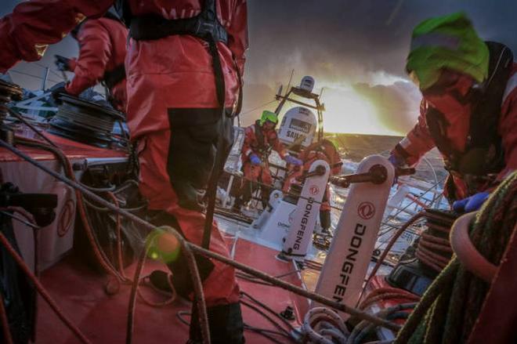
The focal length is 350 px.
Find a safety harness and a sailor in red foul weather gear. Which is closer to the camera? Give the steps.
Safety harness: pixel (480, 126), depth ≈ 150.6 cm
Sailor in red foul weather gear: pixel (99, 59), depth ≈ 187.5 cm
Comparison: 150.6 < 187.5
Closer: safety harness
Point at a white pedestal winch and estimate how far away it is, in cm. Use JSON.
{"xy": [356, 230], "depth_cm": 144.4}
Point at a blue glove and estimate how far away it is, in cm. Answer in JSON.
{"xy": [471, 202], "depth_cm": 110.3}
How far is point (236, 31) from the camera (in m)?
1.391
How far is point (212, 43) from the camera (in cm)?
117.1
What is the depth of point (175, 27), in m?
1.139
